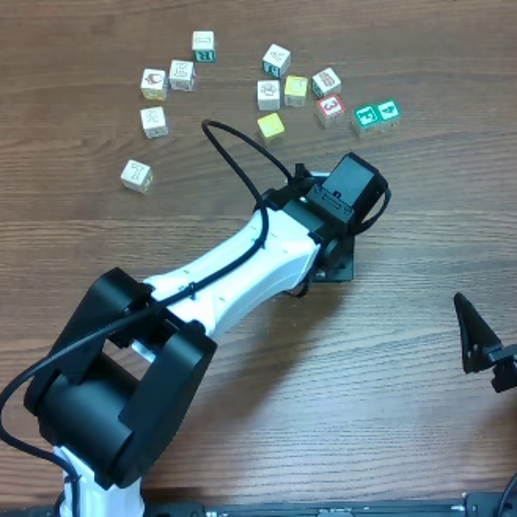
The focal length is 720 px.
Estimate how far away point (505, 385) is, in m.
0.705
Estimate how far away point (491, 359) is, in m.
0.676
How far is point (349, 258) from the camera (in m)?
0.817
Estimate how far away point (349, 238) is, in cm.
82.0
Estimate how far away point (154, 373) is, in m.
0.459
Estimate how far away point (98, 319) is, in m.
0.470
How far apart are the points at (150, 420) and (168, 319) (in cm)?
6.6
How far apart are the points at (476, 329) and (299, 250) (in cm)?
21.7
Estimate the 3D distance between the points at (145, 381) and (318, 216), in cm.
23.7
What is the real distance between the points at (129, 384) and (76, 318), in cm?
6.0
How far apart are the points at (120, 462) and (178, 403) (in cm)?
5.5
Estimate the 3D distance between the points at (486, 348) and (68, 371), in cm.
38.8
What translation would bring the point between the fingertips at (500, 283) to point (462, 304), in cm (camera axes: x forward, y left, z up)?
-2.3, 4.5, -1.9
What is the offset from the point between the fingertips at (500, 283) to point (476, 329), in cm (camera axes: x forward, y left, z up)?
-5.5, 3.8, -4.1
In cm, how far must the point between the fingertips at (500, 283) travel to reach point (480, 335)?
8.5
